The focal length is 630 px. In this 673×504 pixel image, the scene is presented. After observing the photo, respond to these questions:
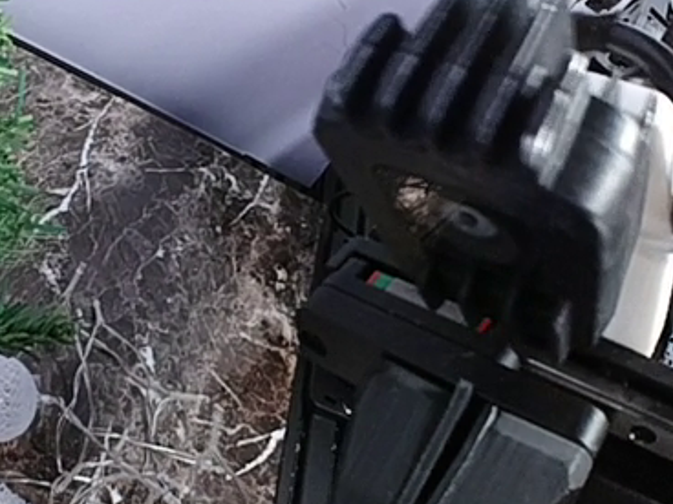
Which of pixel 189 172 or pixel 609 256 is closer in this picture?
pixel 609 256

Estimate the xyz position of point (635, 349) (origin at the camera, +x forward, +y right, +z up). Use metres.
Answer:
(0.122, 0.063, -0.021)

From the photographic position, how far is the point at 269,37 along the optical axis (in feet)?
1.955

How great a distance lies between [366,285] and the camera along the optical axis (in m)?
0.138

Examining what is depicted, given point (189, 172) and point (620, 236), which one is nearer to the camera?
point (620, 236)

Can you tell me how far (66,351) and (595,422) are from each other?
353 millimetres

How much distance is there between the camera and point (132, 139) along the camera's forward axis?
53.9cm

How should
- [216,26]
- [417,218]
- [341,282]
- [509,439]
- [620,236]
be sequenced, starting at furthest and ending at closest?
[216,26] → [341,282] → [509,439] → [417,218] → [620,236]

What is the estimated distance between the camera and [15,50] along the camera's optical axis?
1.721 feet

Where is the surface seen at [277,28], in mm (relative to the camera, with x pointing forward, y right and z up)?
(588, -58, 220)

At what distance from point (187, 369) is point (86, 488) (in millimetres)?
117

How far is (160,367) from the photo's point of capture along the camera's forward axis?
0.412 m

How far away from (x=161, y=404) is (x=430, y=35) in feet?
1.238

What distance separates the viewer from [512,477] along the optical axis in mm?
104

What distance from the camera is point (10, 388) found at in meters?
0.332

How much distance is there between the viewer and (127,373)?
0.395 m

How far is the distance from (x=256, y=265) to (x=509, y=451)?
1.413 ft

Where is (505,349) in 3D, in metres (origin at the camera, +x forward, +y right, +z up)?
(0.121, 0.034, -0.019)

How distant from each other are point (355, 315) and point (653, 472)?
0.243ft

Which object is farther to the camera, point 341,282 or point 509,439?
point 341,282

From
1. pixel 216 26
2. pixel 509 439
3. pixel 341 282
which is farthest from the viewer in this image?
pixel 216 26

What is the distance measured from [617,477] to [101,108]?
0.536 m

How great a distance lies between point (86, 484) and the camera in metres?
0.330
